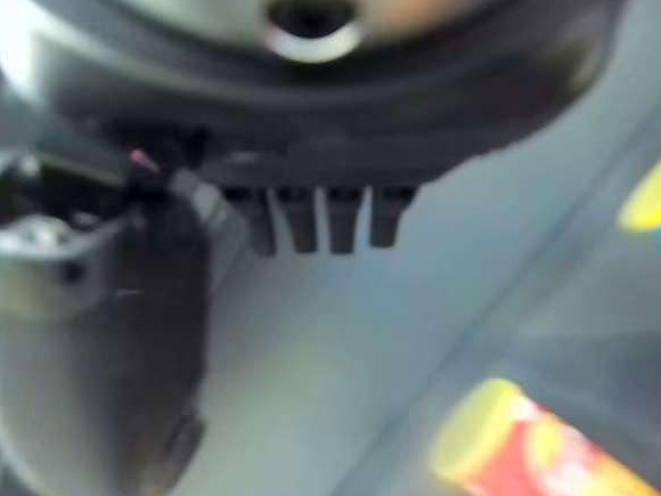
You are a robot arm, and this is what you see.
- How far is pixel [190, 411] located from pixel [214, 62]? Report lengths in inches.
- Straight line: 4.2 in.
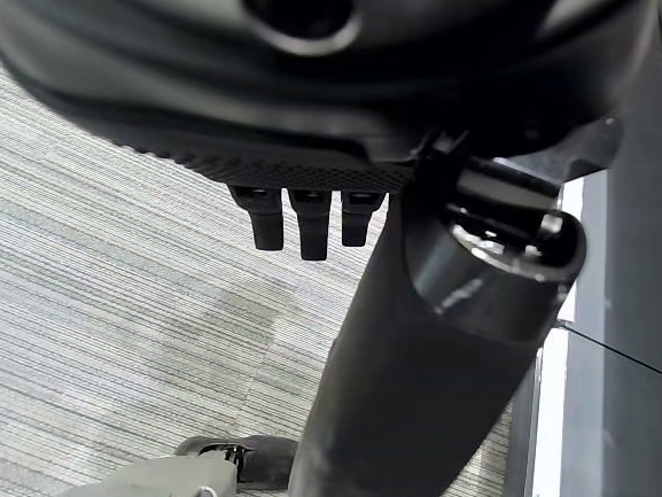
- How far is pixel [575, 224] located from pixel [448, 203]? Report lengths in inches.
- Straight line: 1.0 in.
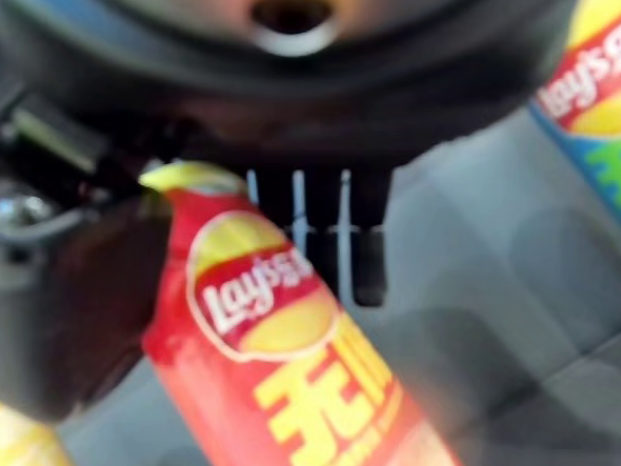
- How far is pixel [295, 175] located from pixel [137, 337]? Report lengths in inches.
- Straight line: 3.1 in.
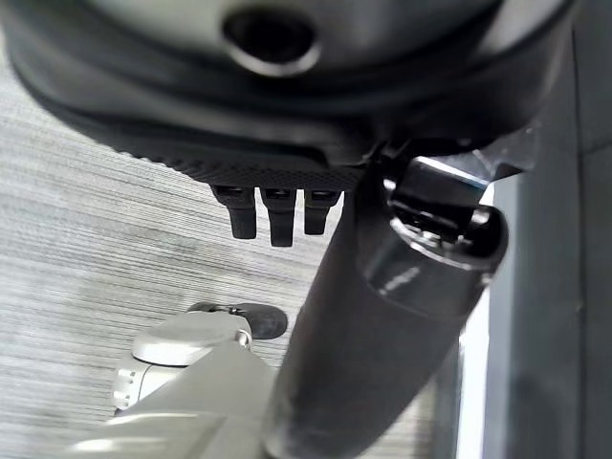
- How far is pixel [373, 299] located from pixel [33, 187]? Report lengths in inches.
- Straight line: 29.0 in.
